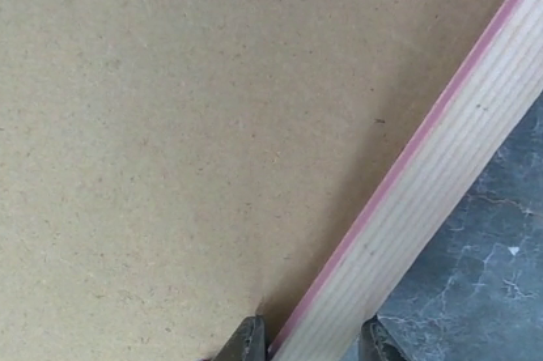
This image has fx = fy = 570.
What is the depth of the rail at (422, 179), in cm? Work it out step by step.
Actual size ≈ 1.7 cm
Endpoints: (397, 160), (455, 204)
Size in the image = √((455 − 397)² + (204 − 160)²) = 73 px
Depth = focal length × actual size ÷ size in the image = 570 × 1.7 ÷ 73 = 13.3 cm
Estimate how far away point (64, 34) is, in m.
0.13
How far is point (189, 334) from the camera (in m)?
0.16
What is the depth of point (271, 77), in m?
0.13
